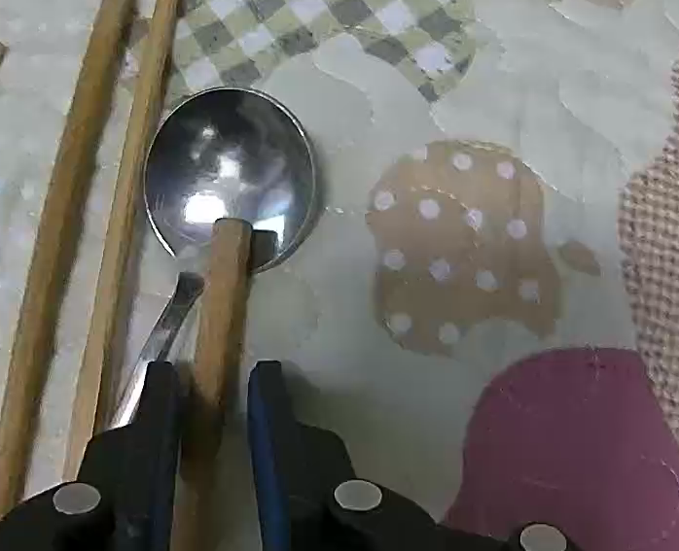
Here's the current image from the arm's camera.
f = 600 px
I want to know how far the spot at pixel (37, 30) is from the camera. Answer in cm. A rough figure will do. Answer: 15 centimetres.
I want to know how far the spot at pixel (267, 518) is from the camera. Answer in cm. A rough figure will do. Answer: 8 centimetres.
I want to know how far the spot at pixel (326, 481) is from the camera. Answer in cm. A rough figure will do. Answer: 9 centimetres.
